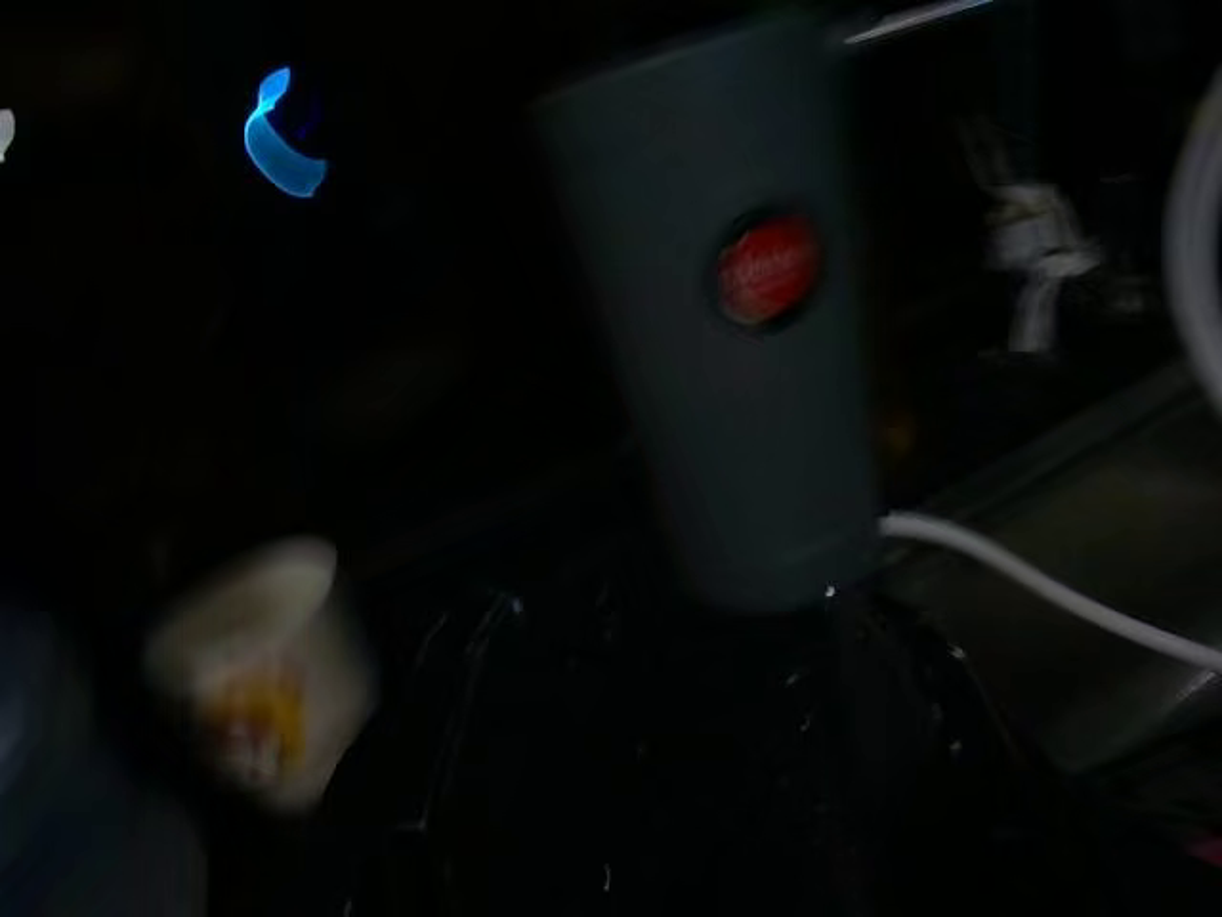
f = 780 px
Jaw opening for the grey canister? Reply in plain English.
For the grey canister, the width is 10.3 cm.
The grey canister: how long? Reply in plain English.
Measured end to end, the grey canister is approximately 23.7 cm.
